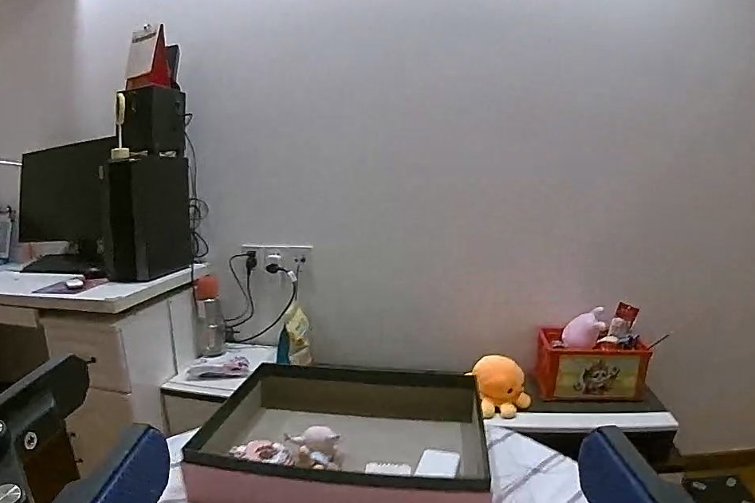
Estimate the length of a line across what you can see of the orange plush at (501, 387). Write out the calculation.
Physical span ≈ 17.5 cm
Edges: (490, 355), (511, 417)
Apparent span = √((511 - 490)² + (417 - 355)²) = 65 px
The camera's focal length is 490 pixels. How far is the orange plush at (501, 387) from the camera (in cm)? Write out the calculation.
Depth = focal length × physical span / apparent span = 490 × 17.5 / 65 = 131.9 cm
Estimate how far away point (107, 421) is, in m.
1.205
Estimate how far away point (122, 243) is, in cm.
130.1
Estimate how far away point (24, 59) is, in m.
1.629
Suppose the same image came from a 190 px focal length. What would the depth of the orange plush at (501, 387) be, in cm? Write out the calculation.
Depth = focal length × physical span / apparent span = 190 × 17.5 / 65 = 51.2 cm
